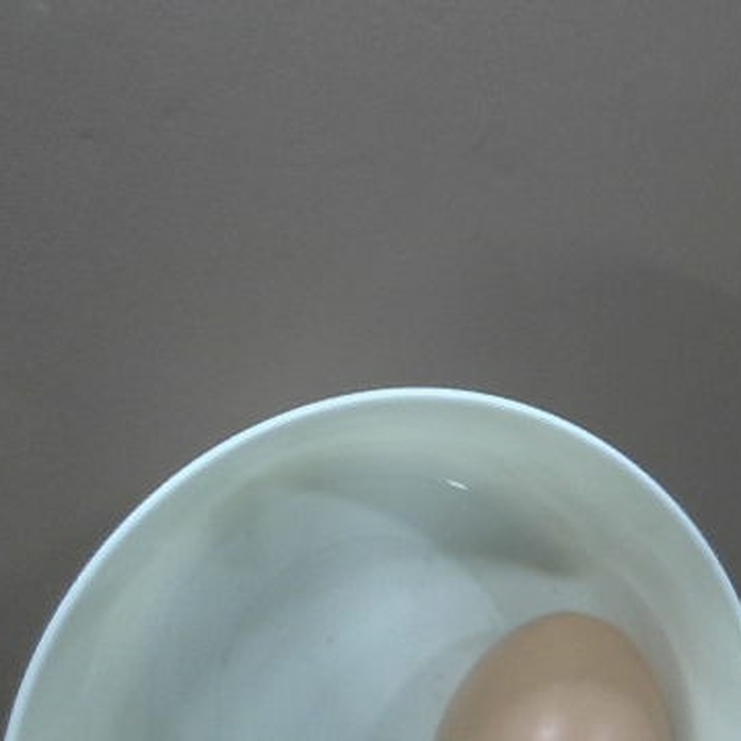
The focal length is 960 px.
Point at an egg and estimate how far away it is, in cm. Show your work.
Position in the image: (558, 700)
Endpoints: (464, 685), (657, 685)
Span in the image = 657 - 464 = 193 px
Actual span ~ 3.5 cm
Distance = focal length * actual span / span in the image = 960 * 3.5 / 193 = 17.4 cm
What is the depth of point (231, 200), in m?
0.188
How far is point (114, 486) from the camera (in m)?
0.178
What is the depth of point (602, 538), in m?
0.171
